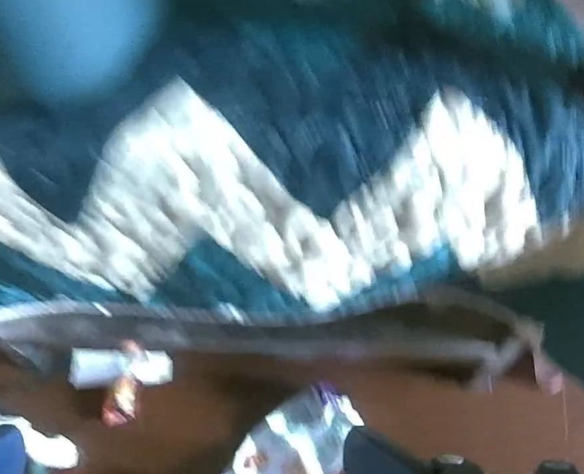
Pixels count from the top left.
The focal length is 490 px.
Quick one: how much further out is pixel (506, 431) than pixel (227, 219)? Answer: approx. 0.246 metres
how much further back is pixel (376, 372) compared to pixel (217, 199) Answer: approx. 0.301 metres
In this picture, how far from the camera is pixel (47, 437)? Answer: approx. 0.512 metres
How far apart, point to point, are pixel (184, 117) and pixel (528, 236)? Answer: approx. 0.213 metres
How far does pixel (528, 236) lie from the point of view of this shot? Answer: approx. 0.284 metres
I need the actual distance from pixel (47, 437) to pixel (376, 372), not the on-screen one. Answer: approx. 0.409 metres
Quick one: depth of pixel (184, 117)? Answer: approx. 0.249 metres
